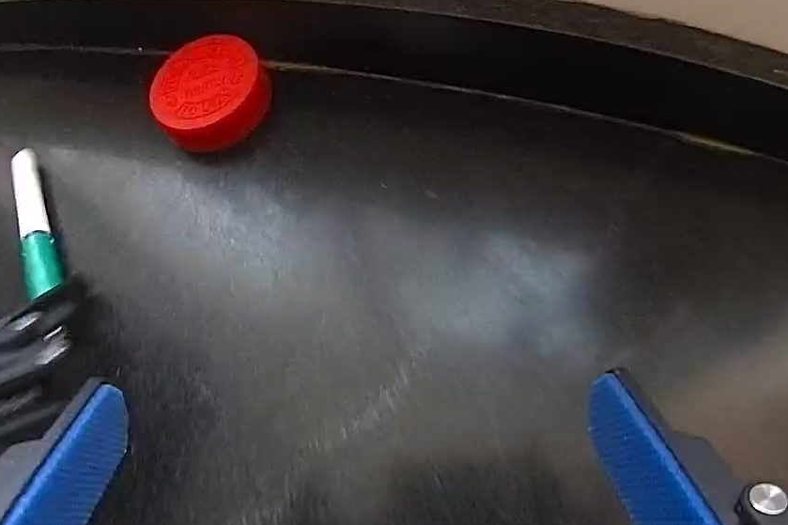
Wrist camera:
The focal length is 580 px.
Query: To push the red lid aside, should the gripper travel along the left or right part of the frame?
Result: left
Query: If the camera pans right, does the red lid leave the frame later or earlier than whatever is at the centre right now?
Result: earlier
